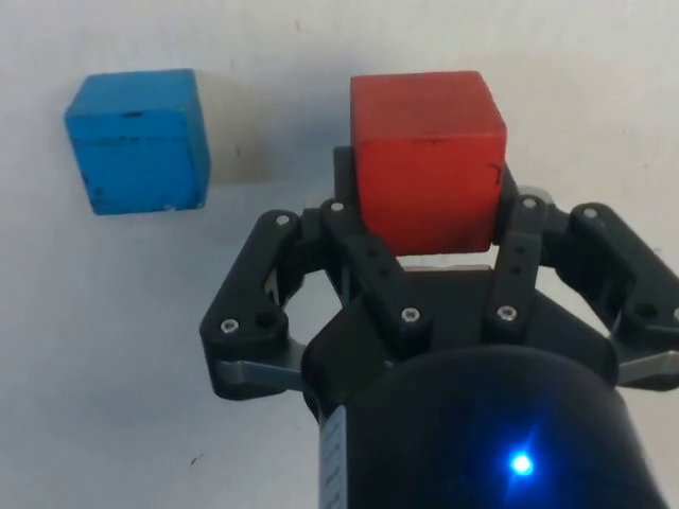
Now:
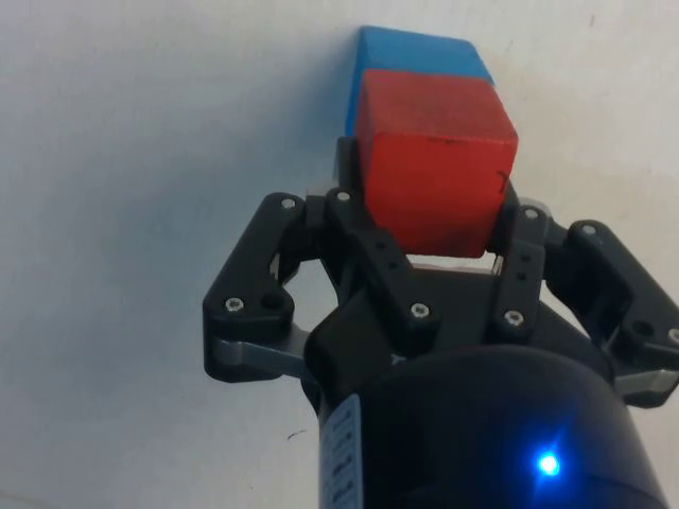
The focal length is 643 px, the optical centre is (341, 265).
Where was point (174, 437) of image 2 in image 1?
[84, 480]
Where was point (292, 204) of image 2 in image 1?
moved
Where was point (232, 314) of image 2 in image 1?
moved
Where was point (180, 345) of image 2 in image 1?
[52, 394]
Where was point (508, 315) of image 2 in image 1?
moved
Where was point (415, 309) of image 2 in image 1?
moved
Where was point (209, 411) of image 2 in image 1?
[106, 451]
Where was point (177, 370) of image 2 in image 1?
[60, 418]
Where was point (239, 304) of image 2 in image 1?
moved
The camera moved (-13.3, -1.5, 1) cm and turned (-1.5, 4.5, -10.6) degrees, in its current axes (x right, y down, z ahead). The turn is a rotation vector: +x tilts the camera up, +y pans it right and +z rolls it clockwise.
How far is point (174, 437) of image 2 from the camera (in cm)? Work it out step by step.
In image 1: (84, 480)
Lens distortion: small
Corrected for the turn = (84, 480) rotated by (1.5, -4.5, 10.6) degrees = (-9, 412)
Parallax in x = -9 − 174 = -183 px
Pixels from centre = -9 − 341 = -350 px
Depth = (focal length × move right − pixels from centre × move ahead) / parallax = (643 × (-13.3) − (-350) × 1) / (-183) = (-8551.9 − (-350)) / (-183) = -8201.9 / (-183) = 44.8 cm
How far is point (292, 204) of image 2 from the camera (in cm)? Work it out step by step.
In image 1: it moved, so can't triangulate
Depth ≈ 18.8 cm
